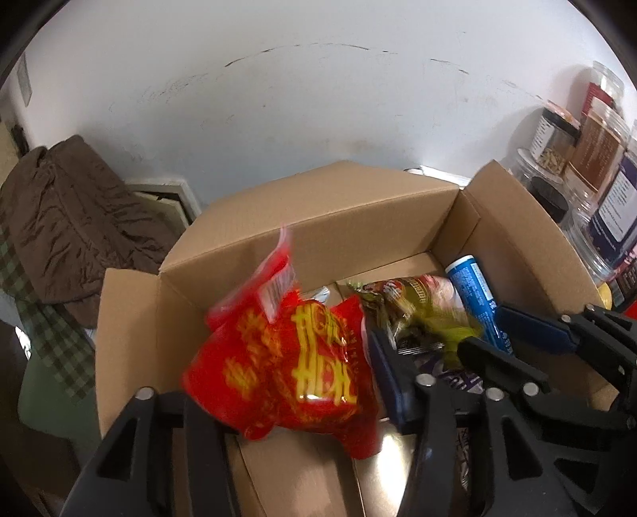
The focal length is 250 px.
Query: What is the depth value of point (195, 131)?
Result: It's 40.3 centimetres away.
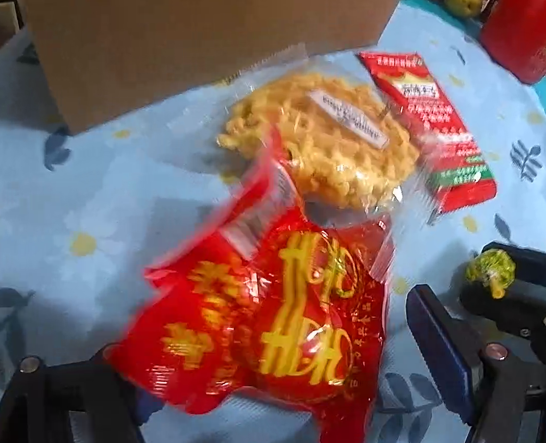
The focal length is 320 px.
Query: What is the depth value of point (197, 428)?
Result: It's 9.8 centimetres away.
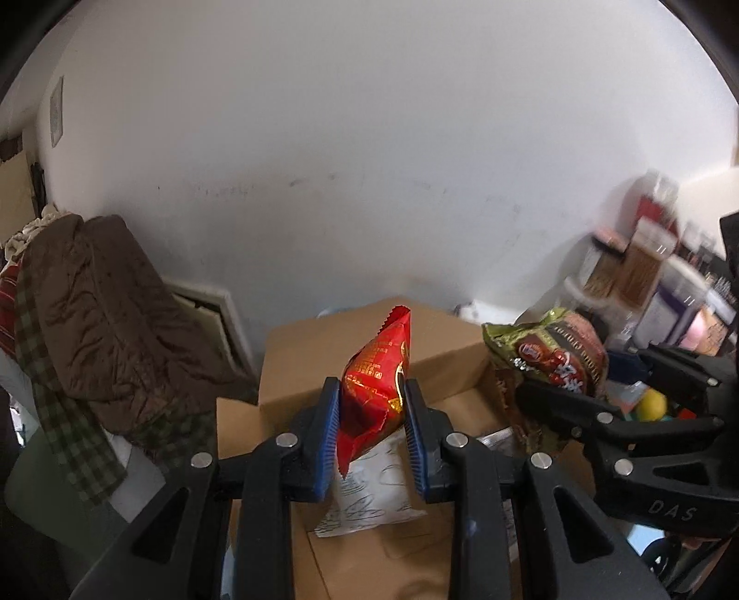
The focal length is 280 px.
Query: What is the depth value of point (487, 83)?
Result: It's 24.6 centimetres away.
